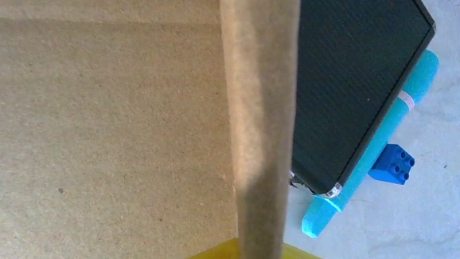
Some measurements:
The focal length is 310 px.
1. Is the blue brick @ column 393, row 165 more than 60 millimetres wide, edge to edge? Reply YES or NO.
NO
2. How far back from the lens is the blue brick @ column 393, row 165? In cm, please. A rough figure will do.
32 centimetres
